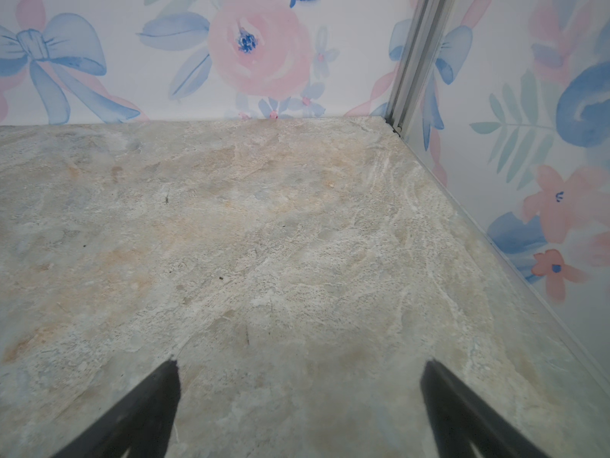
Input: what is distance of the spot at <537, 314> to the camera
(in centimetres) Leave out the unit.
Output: 21.1
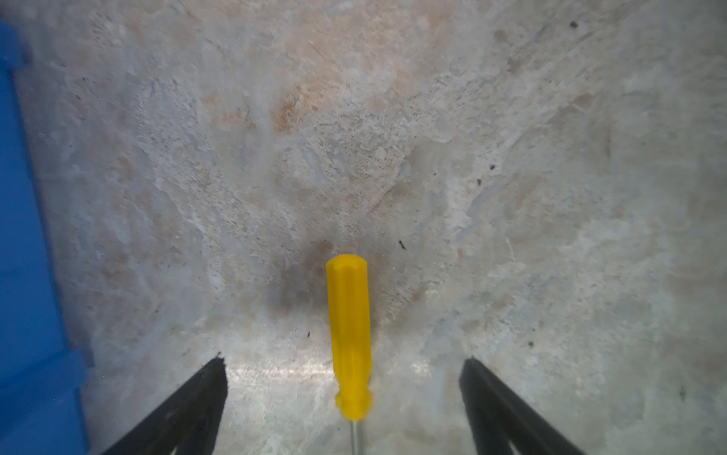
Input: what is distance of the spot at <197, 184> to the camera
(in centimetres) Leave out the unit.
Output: 11.8
